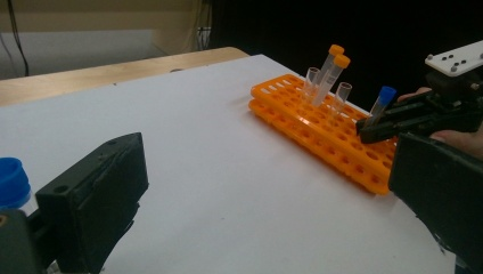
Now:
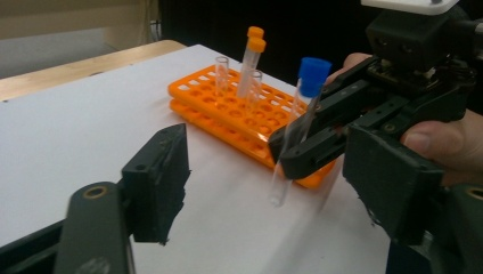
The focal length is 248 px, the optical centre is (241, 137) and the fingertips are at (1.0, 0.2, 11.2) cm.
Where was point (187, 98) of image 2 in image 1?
[268, 100]
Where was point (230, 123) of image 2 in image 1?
[308, 127]
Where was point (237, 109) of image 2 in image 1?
[315, 115]
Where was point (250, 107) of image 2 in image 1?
[324, 116]
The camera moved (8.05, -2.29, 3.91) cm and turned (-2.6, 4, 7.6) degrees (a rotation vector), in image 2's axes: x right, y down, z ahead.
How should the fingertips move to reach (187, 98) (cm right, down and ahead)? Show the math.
In image 1: (268, 100)
Lens distortion: small
With the camera's turn undone = (268, 100) rotated by (2.6, -4, -7.6) degrees = (245, 87)
Disparity in x = 245 - 187 = 58 px
Pixels from centre = 245 - 241 = 4 px
Depth = (focal length * move right - pixels from centre * move ahead) / disparity = (248 * 8.05 - 4 * 3.91) / 58 = (1996.4 - 15.64) / 58 = 1980.76 / 58 = 34.2 cm
Right of the camera = (x - centre x) * depth / focal length = (187 - 241) * 34.2 / 248 = -7.4 cm
Down from the camera = (y - centre y) * depth / focal length = (98 - 137) * 34.2 / 248 = -5.4 cm
From the fingertips = (right, down, depth) - fingertips = (-7.4, -5.4, 34.2) - (1.0, 0.2, 11.2) = (-8.4, -5.6, 23.0) cm
Between the fingers? no
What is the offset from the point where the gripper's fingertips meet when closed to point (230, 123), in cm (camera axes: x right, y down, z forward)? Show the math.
In image 1: (308, 127)
Lens distortion: small
With the camera's turn undone = (308, 127) rotated by (2.6, -4, -7.6) degrees = (287, 108)
Disparity in x = 287 - 230 = 57 px
Pixels from centre = 287 - 241 = 46 px
Depth = (focal length * move right - pixels from centre * move ahead) / disparity = (248 * 8.05 - 46 * 3.91) / 57 = (1996.4 - 179.86) / 57 = 1816.54 / 57 = 31.9 cm
Right of the camera = (x - centre x) * depth / focal length = (230 - 241) * 31.9 / 248 = -1.4 cm
Down from the camera = (y - centre y) * depth / focal length = (123 - 137) * 31.9 / 248 = -1.8 cm
From the fingertips = (right, down, depth) - fingertips = (-1.4, -1.8, 31.9) - (1.0, 0.2, 11.2) = (-2.4, -2.0, 20.7) cm
Between the fingers? no
